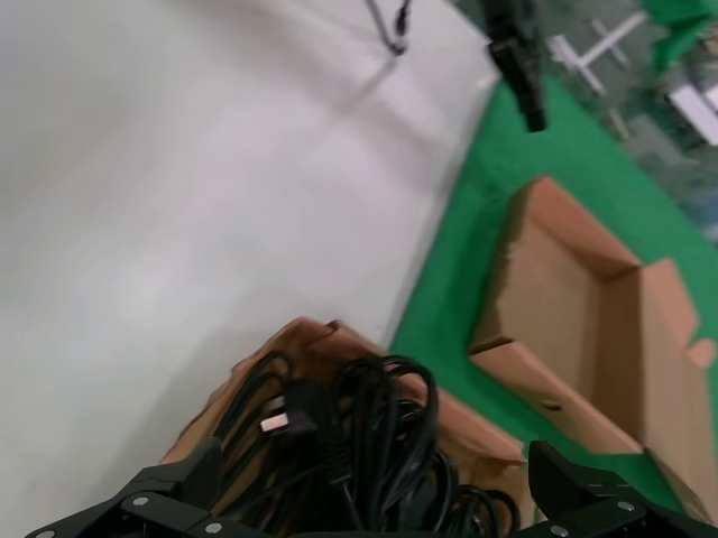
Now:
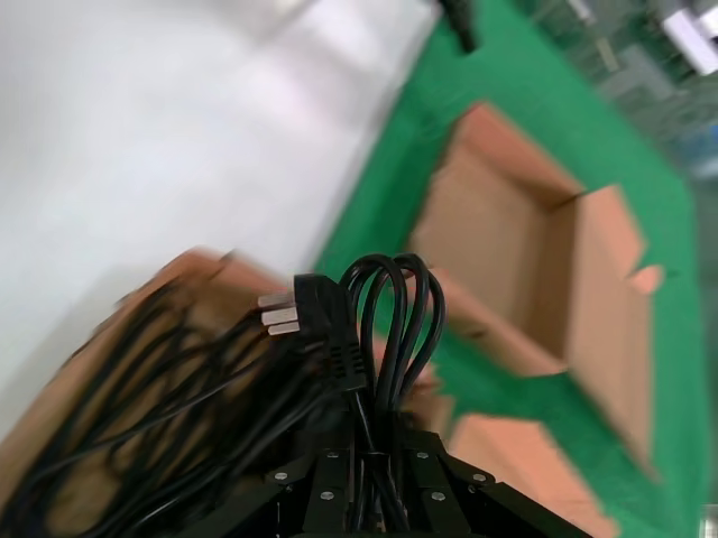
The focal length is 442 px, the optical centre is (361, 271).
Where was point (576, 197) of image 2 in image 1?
[636, 270]
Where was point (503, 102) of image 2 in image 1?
[555, 173]
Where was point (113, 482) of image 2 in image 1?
out of view
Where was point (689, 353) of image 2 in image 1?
out of view
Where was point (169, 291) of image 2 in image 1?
[276, 357]
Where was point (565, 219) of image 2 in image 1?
[627, 291]
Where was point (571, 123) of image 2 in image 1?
[617, 194]
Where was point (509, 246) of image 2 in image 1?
[572, 315]
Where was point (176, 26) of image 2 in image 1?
[269, 98]
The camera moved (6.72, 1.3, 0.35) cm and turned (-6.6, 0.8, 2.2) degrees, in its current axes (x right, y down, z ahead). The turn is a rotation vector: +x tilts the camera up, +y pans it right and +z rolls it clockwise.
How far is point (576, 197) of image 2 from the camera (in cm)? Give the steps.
In image 1: (636, 270)
Lens distortion: small
Without the rotation = (636, 270) rotated by (6.6, -0.8, -2.2) degrees = (629, 209)
Shift in x = 629 - 576 = 53 px
Pixels from centre = 629 - 361 = 268 px
Depth = (focal length · move right - pixels from centre · move ahead) / shift = (442 · 6.72 - 268 · 0.35) / 53 = (2970.24 - 93.8) / 53 = 2876.44 / 53 = 54.3 cm
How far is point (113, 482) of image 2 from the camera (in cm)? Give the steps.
In image 1: out of view, so can't triangulate
Depth ≈ 25.1 cm
